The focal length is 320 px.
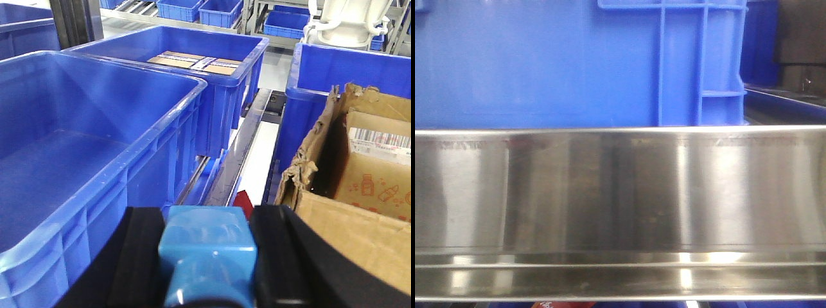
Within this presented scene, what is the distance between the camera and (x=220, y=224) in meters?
0.10

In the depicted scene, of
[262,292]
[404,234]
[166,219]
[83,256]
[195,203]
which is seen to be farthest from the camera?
[195,203]

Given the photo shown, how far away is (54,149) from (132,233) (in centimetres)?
54.9

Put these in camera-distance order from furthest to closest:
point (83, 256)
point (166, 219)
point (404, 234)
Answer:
point (83, 256) → point (404, 234) → point (166, 219)

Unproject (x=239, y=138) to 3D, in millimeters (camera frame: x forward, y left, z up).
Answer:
(675, -78, 10)

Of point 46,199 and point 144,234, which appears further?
point 46,199

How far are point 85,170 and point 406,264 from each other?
0.47m

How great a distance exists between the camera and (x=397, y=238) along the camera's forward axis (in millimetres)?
217

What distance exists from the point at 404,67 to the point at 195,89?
0.67 metres

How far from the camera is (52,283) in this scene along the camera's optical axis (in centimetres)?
23.4

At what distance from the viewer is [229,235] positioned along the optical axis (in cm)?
9.7

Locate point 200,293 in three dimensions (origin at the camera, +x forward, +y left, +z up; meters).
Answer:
(0.081, 0.000, -0.038)

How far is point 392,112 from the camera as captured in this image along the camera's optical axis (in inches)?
18.89

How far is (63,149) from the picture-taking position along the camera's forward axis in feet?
1.94

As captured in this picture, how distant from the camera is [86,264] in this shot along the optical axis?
0.27 metres

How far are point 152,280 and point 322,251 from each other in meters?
0.04

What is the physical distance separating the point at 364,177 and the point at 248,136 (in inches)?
13.99

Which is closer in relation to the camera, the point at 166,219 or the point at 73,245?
the point at 166,219

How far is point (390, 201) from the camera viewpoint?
34.0 cm

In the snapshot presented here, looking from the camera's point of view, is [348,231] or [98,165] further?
[98,165]

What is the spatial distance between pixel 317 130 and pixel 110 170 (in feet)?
0.67

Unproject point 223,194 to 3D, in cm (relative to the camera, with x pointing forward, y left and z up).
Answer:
(49.6, -3.3, -8.0)

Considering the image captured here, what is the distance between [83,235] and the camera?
25.5 centimetres
